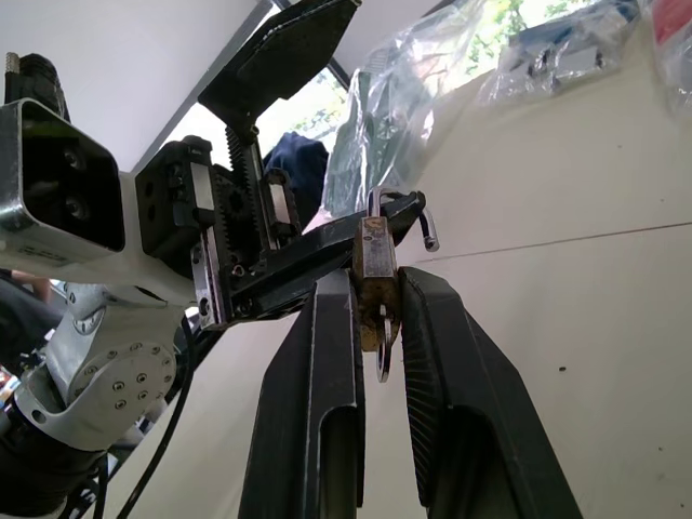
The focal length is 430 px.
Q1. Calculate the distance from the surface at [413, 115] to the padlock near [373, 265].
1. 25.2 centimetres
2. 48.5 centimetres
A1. 2.

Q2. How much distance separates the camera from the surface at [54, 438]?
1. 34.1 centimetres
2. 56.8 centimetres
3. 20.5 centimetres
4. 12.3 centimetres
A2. 3.

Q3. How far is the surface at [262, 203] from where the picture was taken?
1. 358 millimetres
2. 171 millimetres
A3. 2.

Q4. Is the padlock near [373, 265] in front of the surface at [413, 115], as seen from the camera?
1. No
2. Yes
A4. 2.

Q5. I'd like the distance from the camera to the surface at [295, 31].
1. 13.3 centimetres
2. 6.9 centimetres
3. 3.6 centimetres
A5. 1.

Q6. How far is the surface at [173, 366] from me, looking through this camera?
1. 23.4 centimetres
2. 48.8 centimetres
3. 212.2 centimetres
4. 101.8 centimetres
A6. 1.

